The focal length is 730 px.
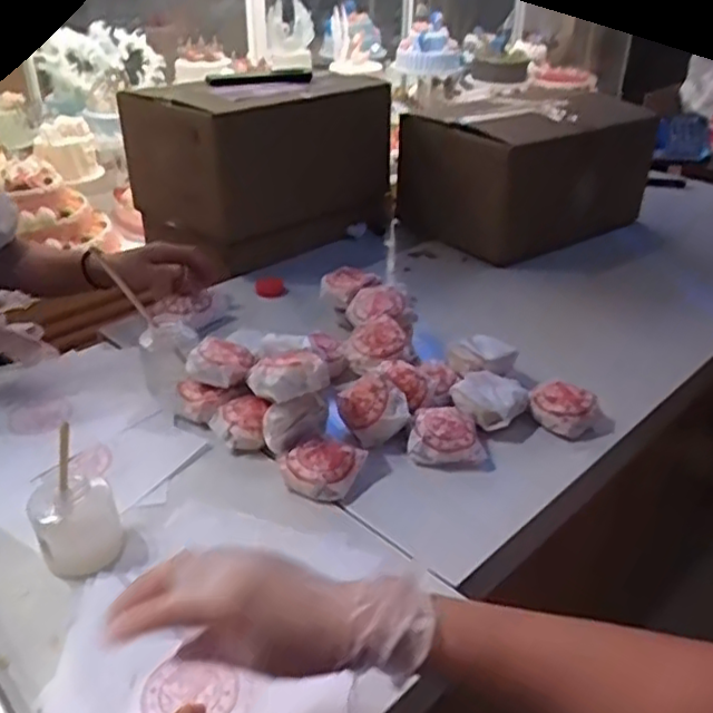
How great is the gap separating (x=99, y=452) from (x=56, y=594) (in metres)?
0.18

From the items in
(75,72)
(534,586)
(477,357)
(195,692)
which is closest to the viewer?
(195,692)

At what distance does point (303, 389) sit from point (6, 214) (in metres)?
0.59

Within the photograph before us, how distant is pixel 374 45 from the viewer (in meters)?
2.45

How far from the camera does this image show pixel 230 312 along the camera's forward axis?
969 millimetres

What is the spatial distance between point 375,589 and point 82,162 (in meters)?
1.72

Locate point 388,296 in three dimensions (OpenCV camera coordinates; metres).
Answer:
(0.038, -0.071, 0.863)

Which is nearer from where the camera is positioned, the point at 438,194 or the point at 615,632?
the point at 615,632

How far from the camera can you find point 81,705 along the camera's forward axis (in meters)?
0.49

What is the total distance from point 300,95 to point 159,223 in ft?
0.94

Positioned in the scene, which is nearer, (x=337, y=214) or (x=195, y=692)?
(x=195, y=692)

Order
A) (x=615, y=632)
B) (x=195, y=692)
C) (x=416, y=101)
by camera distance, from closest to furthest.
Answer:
1. (x=615, y=632)
2. (x=195, y=692)
3. (x=416, y=101)

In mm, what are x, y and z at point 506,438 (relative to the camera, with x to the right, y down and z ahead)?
(152, 83, 738)

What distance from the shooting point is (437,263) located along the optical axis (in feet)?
3.71

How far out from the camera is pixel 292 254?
1.13 metres

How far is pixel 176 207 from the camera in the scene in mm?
1068

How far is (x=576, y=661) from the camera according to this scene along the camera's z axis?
15.43 inches

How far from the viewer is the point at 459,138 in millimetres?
1058

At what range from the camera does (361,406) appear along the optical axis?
0.72 metres

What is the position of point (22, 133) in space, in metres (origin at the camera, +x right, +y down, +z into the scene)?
(-0.941, -0.630, 2.048)

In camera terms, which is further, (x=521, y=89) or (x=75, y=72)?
(x=521, y=89)

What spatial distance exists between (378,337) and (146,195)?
0.50 m

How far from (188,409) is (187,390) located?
0.02 meters
